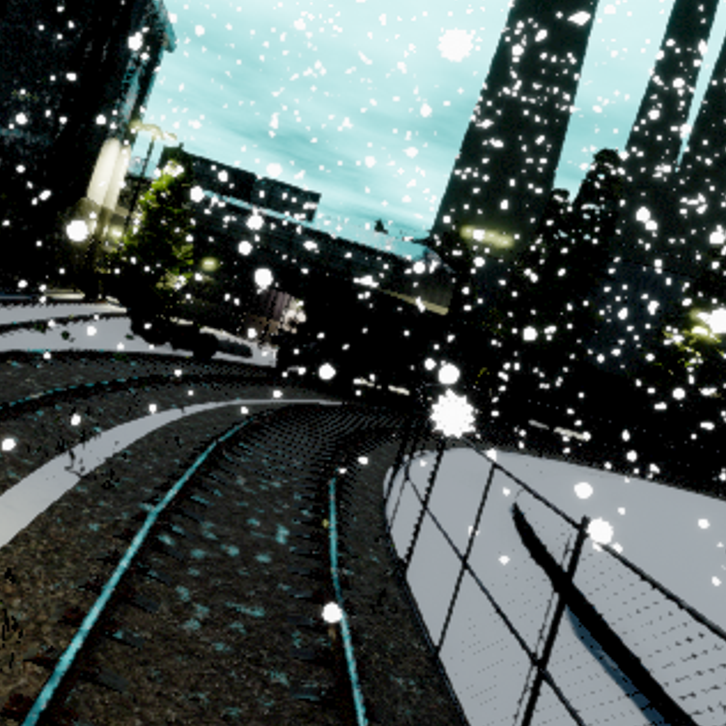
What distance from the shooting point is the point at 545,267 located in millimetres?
57436

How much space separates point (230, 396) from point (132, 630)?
14.6m

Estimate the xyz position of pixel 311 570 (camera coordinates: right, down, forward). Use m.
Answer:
(-0.64, 2.32, 8.69)

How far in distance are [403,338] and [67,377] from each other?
18.0 meters

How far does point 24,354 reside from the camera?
15.0 meters

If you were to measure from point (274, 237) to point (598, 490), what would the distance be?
26.1m

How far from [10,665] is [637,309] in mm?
56503

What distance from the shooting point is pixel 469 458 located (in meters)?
24.4

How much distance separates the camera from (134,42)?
8503 mm

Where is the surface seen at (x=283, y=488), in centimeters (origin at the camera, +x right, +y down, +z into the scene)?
(-135, 197, 1217)

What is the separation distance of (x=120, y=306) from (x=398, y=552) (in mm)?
31760

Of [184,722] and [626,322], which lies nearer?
[184,722]

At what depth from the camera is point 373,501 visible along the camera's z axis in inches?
541

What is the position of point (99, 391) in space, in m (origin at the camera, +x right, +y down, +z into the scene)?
(-5.26, 0.54, 14.25)

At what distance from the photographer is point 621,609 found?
11.9m

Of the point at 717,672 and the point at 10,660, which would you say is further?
the point at 717,672

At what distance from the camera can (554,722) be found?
25.1 feet

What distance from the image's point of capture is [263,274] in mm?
6592

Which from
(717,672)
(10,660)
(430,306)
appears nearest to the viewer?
(10,660)

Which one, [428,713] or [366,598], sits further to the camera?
[366,598]

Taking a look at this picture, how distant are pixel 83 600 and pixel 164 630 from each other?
714 mm

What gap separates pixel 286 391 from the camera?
2511 cm

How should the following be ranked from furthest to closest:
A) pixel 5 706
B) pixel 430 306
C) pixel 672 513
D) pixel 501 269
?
pixel 501 269 > pixel 430 306 > pixel 672 513 > pixel 5 706
